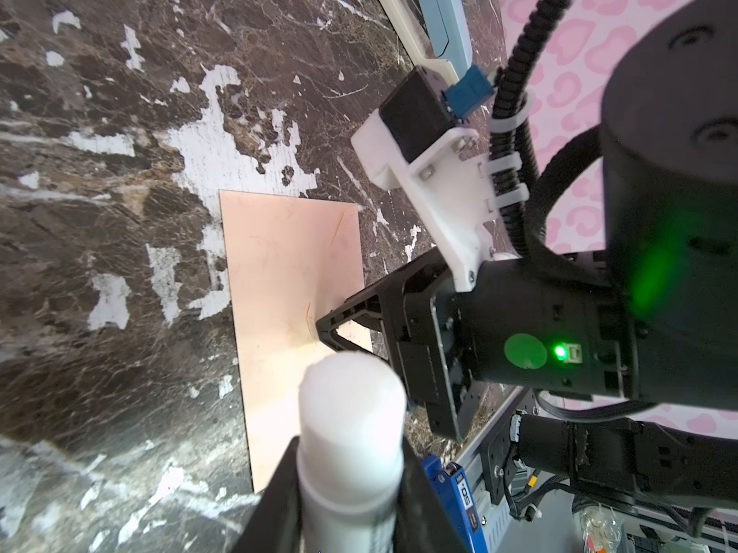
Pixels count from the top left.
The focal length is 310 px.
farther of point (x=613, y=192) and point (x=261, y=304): point (x=261, y=304)
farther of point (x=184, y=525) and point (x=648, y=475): point (x=648, y=475)
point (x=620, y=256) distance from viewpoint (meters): 0.093
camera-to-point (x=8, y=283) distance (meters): 0.106
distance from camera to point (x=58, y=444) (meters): 0.112
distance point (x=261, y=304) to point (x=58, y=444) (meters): 0.100
